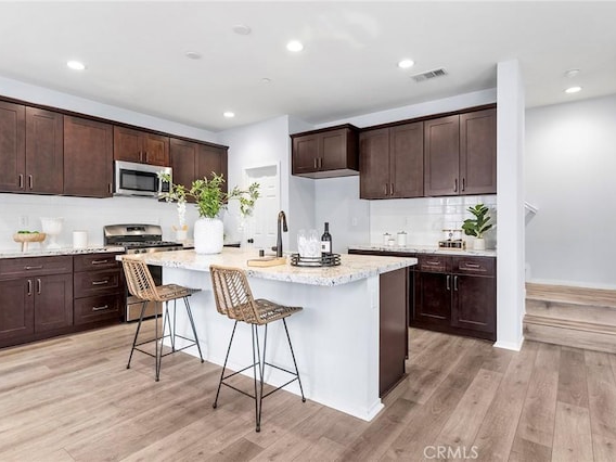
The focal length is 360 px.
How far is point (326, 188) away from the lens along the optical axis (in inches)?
223

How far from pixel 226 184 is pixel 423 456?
513 cm

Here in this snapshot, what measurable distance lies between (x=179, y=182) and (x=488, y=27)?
4.38 m

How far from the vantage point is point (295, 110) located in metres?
5.02

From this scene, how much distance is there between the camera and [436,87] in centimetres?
412

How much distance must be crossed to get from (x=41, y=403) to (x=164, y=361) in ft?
3.00

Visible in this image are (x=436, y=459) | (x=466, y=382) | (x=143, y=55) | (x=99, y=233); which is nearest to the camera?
(x=436, y=459)

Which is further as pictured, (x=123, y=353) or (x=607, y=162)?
(x=607, y=162)

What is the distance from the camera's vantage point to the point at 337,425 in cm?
217

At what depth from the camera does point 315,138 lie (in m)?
5.06

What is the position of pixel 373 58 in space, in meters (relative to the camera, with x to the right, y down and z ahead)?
(0.63, -1.66, 3.40)

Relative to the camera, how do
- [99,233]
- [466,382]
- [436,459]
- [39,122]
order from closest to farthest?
[436,459], [466,382], [39,122], [99,233]

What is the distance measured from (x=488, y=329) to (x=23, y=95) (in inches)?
224

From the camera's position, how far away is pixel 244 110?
198 inches

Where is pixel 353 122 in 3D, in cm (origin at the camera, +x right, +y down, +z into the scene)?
(68, -165, 538)

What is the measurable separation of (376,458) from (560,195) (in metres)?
4.40

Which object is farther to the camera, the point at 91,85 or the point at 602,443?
the point at 91,85

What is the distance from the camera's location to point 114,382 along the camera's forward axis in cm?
284

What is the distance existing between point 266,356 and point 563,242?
4208 millimetres

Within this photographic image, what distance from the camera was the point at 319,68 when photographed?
12.0 ft

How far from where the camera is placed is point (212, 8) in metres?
2.64

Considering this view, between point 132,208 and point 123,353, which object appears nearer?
point 123,353

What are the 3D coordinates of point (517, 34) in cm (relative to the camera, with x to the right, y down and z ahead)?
(175, -164, 292)
